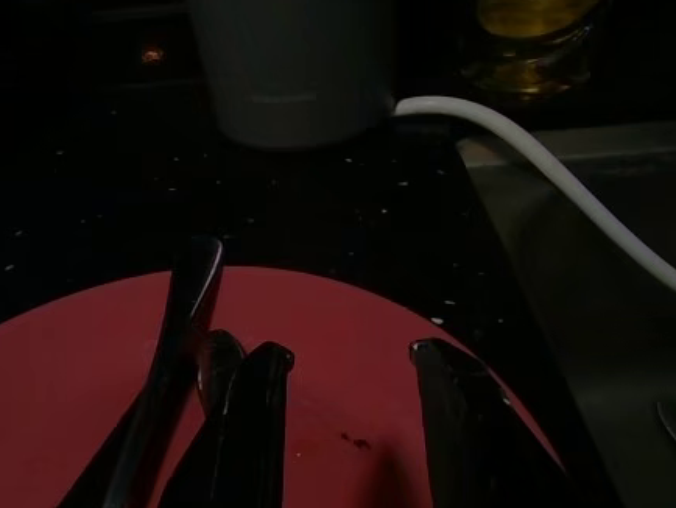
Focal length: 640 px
I'd like to know which is nearer the camera: the dark-handled utensil located at (x=142, y=433) or the surface at (x=357, y=8). dark-handled utensil located at (x=142, y=433)
In this picture, how far from the camera is the surface at (x=264, y=218) in centimeters? 29.4
camera to the surface at (x=195, y=381) distance pls
In centimeters, please. 20.2
camera to the surface at (x=379, y=112) distance pls
In centimeters, please. 34.5
How far does the surface at (x=240, y=284) lie from the point of view of this shot in centimeters? 22.7
